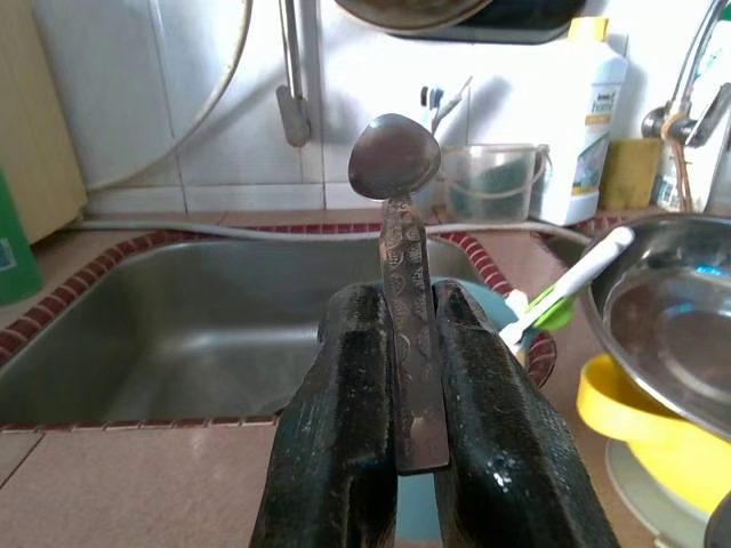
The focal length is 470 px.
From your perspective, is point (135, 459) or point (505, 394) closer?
point (505, 394)

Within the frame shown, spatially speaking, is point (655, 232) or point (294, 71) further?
point (294, 71)

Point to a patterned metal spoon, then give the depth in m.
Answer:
(394, 161), 0.128 m

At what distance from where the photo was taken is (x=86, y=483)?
229 millimetres

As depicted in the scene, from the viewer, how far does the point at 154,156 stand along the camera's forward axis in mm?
595

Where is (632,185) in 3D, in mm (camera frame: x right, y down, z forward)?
(356, -117, 609)

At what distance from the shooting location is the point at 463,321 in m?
0.078

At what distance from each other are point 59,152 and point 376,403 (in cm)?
61.3

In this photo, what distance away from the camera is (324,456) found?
0.057 m

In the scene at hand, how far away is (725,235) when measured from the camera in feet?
0.815

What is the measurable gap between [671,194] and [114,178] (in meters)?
0.738

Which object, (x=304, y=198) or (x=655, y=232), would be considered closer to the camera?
(x=655, y=232)

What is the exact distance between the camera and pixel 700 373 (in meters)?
0.208

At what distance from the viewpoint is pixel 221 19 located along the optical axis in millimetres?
537

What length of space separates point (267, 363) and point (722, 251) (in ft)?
1.578

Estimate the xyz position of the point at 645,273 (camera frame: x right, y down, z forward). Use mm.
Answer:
(154, 0, 251)

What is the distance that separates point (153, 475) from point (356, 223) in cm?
39.9

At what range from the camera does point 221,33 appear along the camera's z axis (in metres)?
0.543
